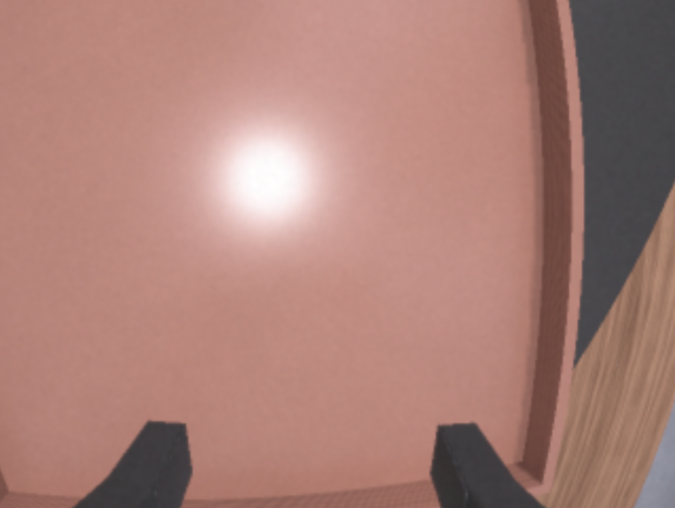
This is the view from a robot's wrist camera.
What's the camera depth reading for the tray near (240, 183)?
roughly 16.7 centimeters

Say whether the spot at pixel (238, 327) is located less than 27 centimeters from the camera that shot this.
yep

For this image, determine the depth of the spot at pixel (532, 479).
roughly 18.8 centimeters

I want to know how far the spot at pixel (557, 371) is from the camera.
roughly 17.6 centimeters

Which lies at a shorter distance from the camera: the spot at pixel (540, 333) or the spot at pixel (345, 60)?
the spot at pixel (345, 60)

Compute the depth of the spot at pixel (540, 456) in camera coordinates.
roughly 18.6 centimeters

